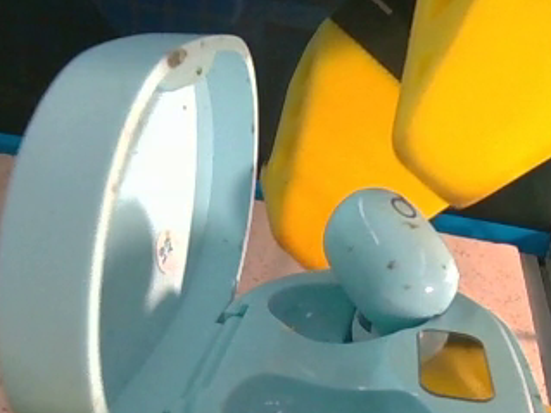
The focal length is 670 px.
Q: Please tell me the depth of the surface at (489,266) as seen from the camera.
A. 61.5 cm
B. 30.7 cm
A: A
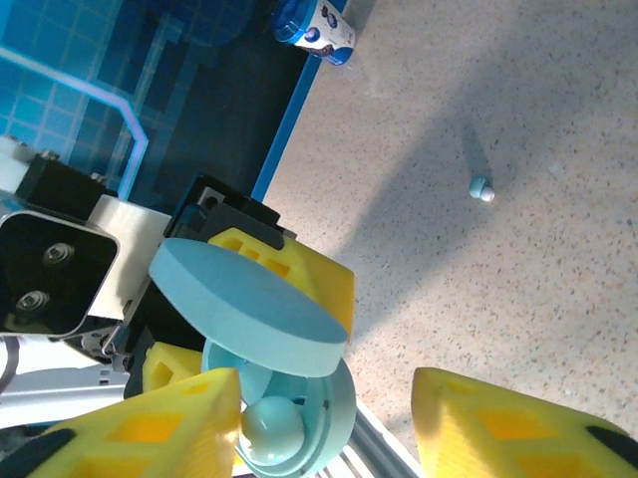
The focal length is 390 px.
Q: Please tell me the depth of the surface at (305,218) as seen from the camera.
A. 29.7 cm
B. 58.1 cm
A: B
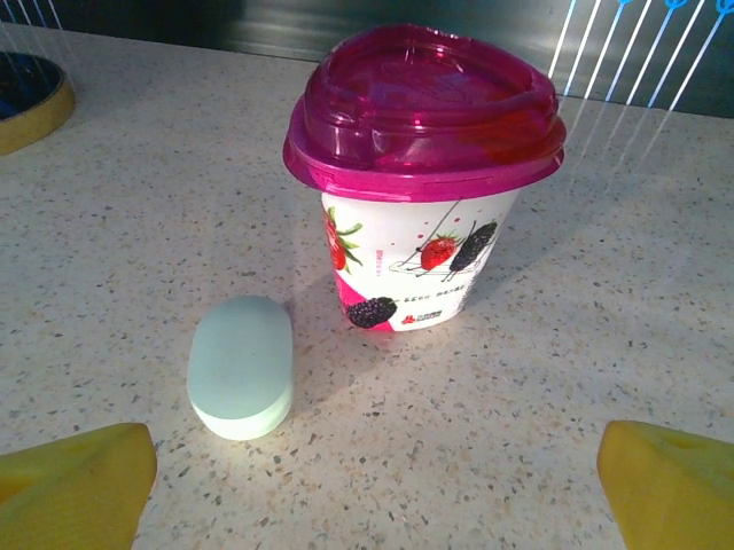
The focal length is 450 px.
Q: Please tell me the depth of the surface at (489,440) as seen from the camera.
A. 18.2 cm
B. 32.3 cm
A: A
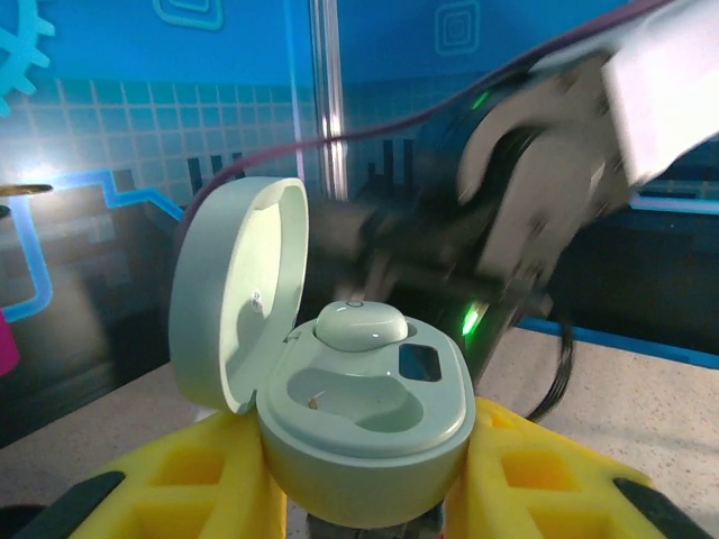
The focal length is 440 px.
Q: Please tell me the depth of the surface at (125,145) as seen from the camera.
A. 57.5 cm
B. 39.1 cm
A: A
